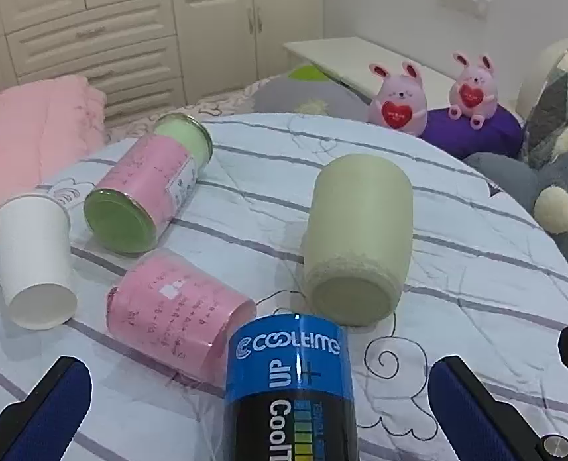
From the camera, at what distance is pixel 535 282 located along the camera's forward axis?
28.5cm

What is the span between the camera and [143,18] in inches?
63.07

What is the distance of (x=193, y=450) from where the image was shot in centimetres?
19.5

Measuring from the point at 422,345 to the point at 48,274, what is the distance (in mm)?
250

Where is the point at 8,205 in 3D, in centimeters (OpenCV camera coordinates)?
(-20.7, -2.1, 25.9)

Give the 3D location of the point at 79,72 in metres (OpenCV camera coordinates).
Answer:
(-0.928, -0.739, 1.611)

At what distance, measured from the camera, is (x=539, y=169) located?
73.9cm

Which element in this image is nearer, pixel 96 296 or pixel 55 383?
pixel 55 383

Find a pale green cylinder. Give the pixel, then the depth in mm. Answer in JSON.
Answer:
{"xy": [359, 244], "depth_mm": 237}

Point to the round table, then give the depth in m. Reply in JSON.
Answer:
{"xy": [465, 271], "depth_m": 0.297}

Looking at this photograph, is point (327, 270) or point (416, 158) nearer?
point (327, 270)

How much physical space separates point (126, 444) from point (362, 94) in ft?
4.083

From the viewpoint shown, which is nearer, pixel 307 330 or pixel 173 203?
pixel 307 330

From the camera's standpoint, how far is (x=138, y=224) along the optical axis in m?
0.292

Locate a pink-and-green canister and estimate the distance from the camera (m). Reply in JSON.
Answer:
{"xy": [150, 178], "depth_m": 0.301}

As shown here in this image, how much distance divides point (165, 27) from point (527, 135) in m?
1.571

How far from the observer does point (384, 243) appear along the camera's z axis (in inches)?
9.54

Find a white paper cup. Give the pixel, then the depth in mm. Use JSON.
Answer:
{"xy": [32, 264], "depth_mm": 235}

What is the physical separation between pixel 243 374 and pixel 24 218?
0.202 metres

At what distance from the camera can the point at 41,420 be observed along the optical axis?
74 mm

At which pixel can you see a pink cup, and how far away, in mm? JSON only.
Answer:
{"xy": [178, 314], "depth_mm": 208}

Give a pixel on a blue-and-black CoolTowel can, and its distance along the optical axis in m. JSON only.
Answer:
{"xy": [294, 430], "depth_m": 0.151}

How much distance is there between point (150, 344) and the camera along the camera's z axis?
212 millimetres
